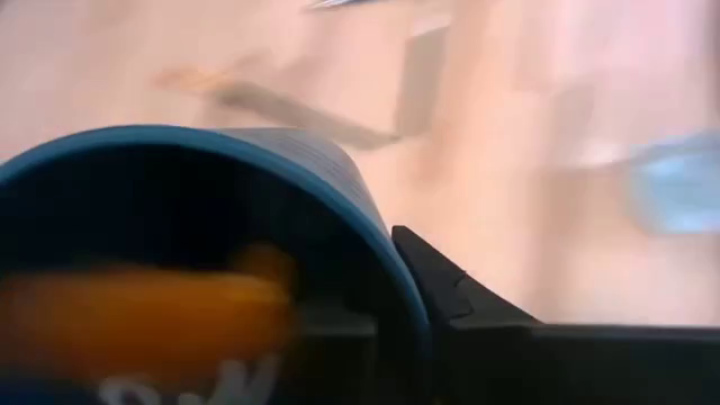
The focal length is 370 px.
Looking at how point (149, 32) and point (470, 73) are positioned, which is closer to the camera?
point (149, 32)

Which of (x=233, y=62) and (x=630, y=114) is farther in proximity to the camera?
(x=630, y=114)

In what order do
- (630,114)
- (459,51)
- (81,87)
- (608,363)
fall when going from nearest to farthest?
(608,363), (81,87), (459,51), (630,114)

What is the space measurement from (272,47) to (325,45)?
0.043 metres

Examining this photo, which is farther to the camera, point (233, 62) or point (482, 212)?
point (482, 212)

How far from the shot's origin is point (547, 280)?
0.315 m

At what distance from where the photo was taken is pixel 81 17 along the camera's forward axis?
248mm

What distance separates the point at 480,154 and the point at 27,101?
0.332m

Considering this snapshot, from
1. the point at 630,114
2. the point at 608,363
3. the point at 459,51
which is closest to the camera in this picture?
the point at 608,363

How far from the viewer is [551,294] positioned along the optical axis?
313mm

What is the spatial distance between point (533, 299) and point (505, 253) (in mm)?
46

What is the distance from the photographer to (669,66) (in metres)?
0.420

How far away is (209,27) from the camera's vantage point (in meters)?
0.272

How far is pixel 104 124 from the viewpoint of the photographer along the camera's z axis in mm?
239

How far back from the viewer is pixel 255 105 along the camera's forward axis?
0.889ft

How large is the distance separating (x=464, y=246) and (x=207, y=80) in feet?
0.773

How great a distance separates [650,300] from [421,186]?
25.7 centimetres

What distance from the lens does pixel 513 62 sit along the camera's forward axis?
35.2 cm

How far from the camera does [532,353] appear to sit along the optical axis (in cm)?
3.7

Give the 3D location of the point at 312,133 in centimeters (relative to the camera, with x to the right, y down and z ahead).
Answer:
(-3.4, -5.4, 27.9)

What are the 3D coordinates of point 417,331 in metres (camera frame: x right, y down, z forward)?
(0.013, 0.026, 0.075)

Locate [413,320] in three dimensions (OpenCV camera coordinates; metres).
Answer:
(0.012, 0.024, 0.076)

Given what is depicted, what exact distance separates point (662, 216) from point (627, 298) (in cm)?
10.1
